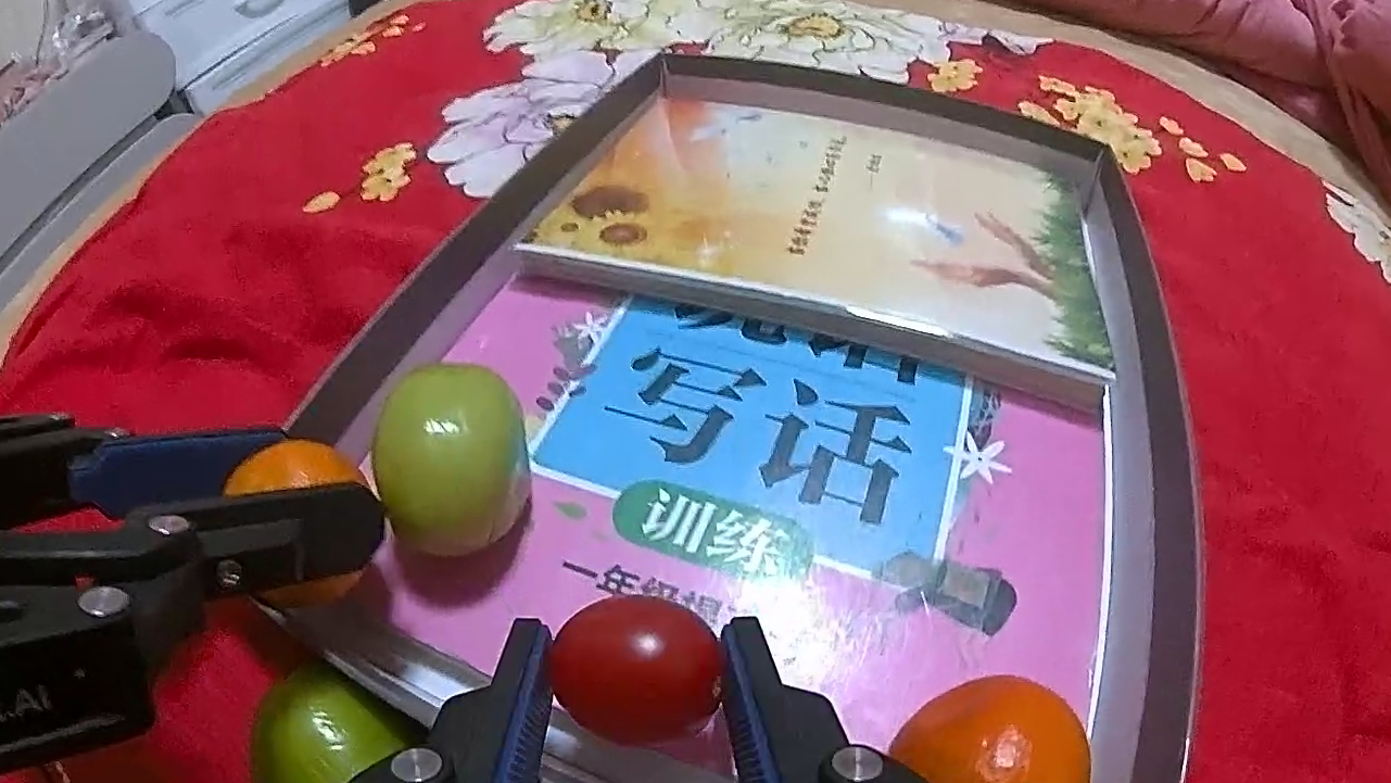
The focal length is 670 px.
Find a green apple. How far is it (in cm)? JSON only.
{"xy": [451, 463], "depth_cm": 14.4}
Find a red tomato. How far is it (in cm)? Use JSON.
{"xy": [632, 664], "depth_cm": 10.5}
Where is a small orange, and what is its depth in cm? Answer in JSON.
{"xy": [1000, 737], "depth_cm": 9.3}
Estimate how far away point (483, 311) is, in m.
0.22
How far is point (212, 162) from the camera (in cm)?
33.3
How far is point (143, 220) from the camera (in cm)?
31.2
